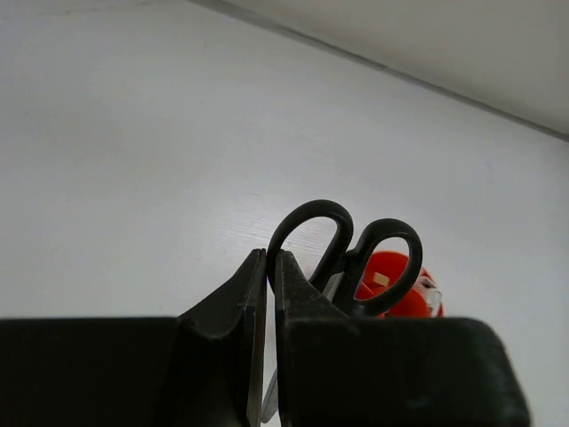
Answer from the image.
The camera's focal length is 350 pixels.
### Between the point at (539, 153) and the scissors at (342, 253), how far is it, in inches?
My estimate is 31.0in.

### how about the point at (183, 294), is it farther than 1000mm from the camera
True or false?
false

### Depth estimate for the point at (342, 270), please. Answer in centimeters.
Somewhere near 14.4cm.

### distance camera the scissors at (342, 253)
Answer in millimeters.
139mm.

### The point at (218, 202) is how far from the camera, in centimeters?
45.8cm, roughly.

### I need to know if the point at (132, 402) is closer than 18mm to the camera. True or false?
false

